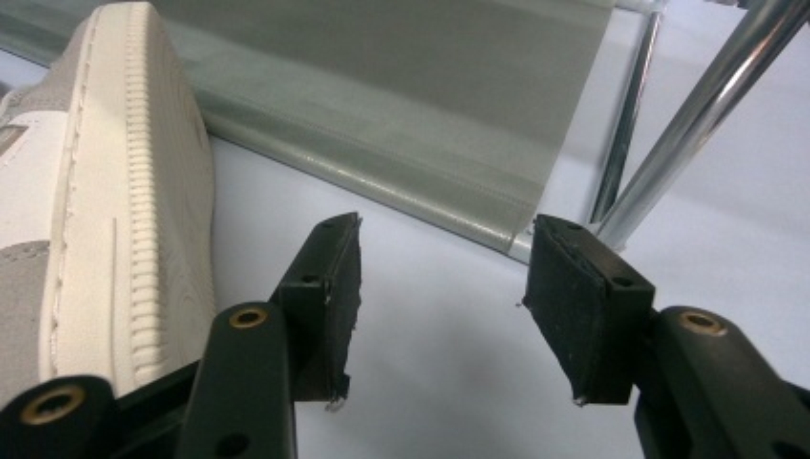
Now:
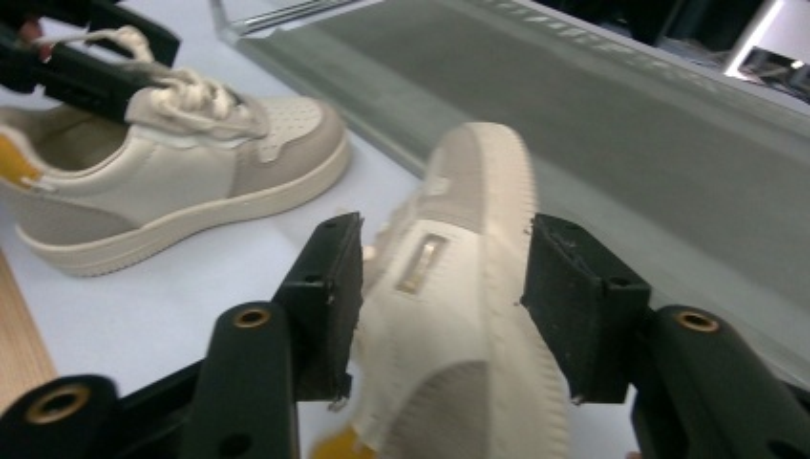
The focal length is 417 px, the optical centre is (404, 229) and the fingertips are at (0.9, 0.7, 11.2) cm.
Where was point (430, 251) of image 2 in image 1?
[4, 142]
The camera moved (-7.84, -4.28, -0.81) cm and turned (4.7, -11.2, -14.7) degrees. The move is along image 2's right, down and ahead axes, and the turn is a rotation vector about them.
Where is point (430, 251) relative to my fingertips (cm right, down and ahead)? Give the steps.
In image 1: (4, 142)
Lens distortion: small
Corrected for the turn = (4, 142) rotated by (-4.7, 11.2, 14.7) degrees = (166, 113)
Shift in x = 166 - 430 = -264 px
Pixels from centre = 166 - 404 = -238 px
Depth = (focal length * move right - pixels from centre * move ahead) / shift = (417 * (-7.84) - (-238) * (-0.81)) / (-264) = (-3269.28 - 192.78) / (-264) = -3462.06 / (-264) = 13.1 cm
Right of the camera = (x - centre x) * depth / focal length = (430 - 404) * 13.1 / 417 = 0.8 cm
Down from the camera = (y - centre y) * depth / focal length = (251 - 229) * 13.1 / 417 = 0.7 cm
Offset = (right, down, depth) - fingertips = (0.8, 0.7, 13.1) - (0.9, 0.7, 11.2) = (-0.1, 0.0, 1.9) cm
Would the fingertips close on that exact spot? no
